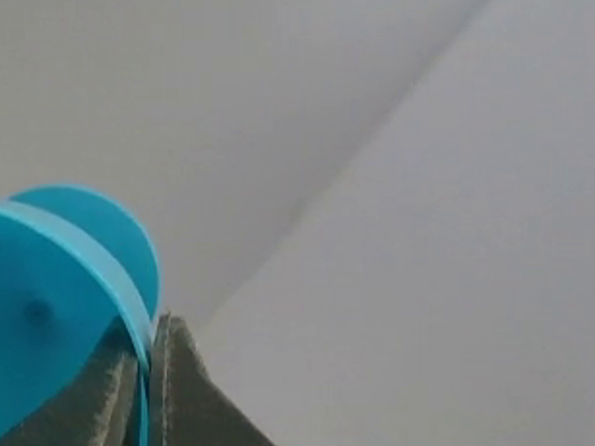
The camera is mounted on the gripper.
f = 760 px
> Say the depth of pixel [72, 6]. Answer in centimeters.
approximately 64.2 cm
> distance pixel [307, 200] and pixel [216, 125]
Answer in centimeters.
approximately 25.5 cm
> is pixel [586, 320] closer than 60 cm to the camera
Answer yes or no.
no
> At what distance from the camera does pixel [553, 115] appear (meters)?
approximately 0.931 m
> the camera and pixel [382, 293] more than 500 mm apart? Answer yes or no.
yes
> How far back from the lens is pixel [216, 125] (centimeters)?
approximately 85.5 cm
